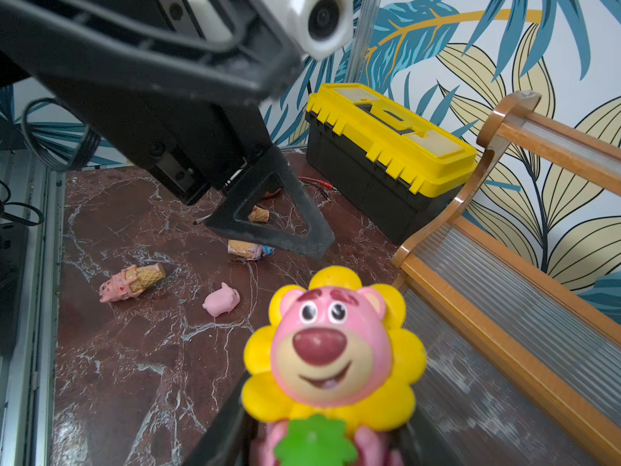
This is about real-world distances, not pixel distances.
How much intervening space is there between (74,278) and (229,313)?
214 millimetres

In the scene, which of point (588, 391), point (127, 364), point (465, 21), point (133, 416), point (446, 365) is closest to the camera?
point (588, 391)

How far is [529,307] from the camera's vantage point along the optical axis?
269 mm

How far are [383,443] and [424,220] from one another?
497 millimetres

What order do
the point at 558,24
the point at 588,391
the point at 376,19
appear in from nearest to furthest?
the point at 588,391, the point at 558,24, the point at 376,19

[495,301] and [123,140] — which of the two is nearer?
[123,140]

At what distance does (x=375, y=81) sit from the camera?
2.363 ft

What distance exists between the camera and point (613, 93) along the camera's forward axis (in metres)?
0.376

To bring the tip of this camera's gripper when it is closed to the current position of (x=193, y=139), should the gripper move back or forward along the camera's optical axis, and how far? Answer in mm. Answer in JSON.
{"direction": "forward", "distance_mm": 42}

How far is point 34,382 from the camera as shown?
0.286 meters

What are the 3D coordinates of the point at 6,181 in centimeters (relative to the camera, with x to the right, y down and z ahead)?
(-51.4, -8.1, 45.3)

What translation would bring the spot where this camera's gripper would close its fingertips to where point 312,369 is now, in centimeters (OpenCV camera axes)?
(-0.2, -1.8, -3.0)

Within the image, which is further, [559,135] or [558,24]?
[558,24]

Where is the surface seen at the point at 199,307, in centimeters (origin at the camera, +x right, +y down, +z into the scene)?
(-15.4, 9.6, 36.8)

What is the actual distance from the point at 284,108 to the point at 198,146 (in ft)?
2.173

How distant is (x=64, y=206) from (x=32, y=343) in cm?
22.8

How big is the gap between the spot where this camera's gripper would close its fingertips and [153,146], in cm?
11.4

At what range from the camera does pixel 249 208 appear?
0.547ft

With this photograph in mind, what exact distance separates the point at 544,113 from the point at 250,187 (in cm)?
55.2

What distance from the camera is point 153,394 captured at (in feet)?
0.959

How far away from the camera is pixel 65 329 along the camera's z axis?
0.320 m

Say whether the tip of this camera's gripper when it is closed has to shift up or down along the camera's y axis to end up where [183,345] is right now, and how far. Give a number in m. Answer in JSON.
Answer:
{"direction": "down", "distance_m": 0.081}

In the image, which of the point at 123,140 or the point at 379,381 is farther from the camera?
the point at 123,140

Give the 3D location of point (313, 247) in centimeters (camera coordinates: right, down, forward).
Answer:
(0.2, 0.7, 14.1)

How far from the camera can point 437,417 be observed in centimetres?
8.3

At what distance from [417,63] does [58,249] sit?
0.769 m

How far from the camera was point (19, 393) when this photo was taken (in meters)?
0.273
